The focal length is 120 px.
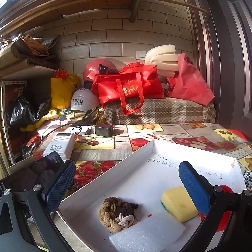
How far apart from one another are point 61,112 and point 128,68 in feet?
1.74

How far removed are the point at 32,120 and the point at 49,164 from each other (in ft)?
2.28

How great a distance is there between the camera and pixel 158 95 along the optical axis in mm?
710

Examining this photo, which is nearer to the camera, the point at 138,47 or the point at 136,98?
the point at 136,98

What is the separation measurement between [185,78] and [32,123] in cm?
103.0

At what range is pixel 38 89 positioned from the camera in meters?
0.83

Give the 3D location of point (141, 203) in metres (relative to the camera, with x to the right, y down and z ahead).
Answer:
(0.026, 0.128, 0.173)

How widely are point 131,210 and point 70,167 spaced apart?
4.42 inches

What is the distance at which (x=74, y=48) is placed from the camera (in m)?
0.86

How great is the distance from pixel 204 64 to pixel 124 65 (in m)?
0.63

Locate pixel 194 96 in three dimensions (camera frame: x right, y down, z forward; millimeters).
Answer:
(412, -178, 650)

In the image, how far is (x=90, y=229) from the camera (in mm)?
121

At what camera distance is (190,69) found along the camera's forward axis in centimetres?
64.2

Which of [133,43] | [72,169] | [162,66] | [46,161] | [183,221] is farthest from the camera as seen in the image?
[133,43]

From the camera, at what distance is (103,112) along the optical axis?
72.1 centimetres

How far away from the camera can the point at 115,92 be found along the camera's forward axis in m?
0.65

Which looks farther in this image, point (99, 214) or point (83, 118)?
point (83, 118)

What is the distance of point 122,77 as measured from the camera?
2.179 ft

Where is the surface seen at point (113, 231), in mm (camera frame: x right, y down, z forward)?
(-17, 134, 115)

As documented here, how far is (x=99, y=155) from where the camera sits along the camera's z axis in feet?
1.08

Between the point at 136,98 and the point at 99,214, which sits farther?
the point at 136,98

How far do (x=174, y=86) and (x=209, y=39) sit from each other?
0.54m

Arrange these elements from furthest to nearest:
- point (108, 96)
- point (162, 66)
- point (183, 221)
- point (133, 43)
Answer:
point (133, 43)
point (162, 66)
point (108, 96)
point (183, 221)
